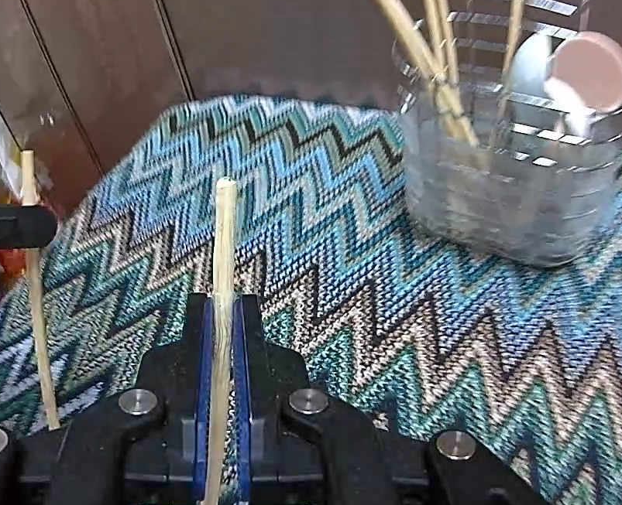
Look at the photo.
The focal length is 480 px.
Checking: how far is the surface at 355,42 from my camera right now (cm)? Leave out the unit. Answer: 41.2
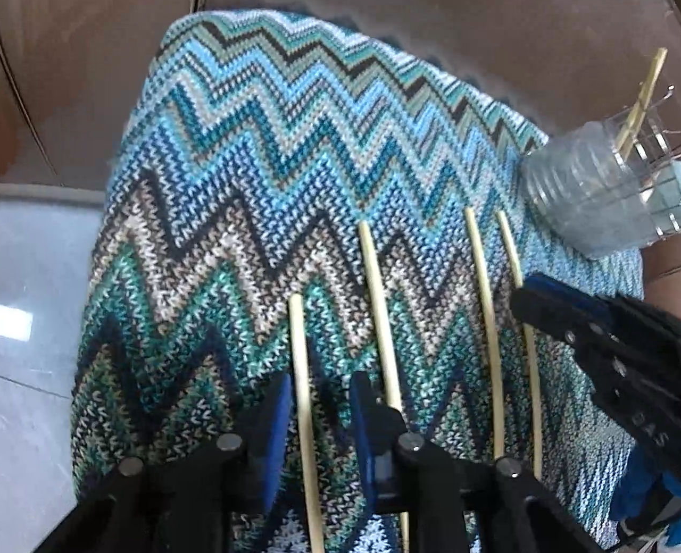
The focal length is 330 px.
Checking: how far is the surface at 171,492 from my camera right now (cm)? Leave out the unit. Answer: 5.7
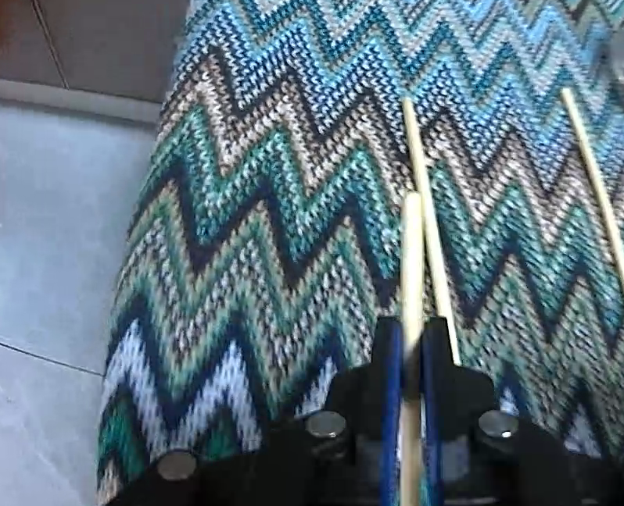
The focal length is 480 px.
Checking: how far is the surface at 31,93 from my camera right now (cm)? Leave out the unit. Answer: 65.7
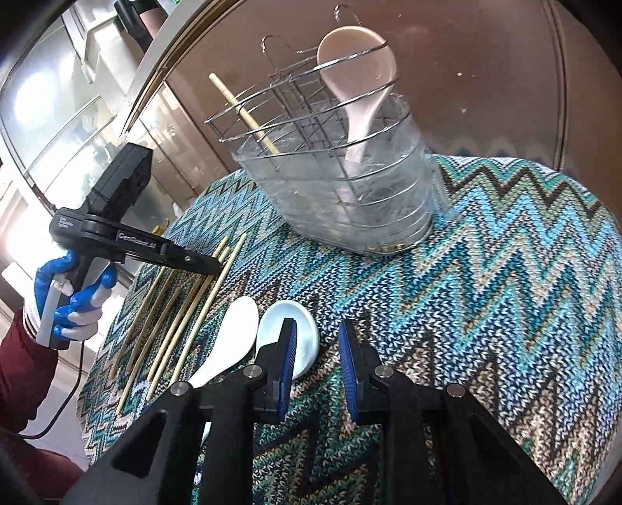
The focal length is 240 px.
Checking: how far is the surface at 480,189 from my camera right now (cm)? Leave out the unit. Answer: 15.9
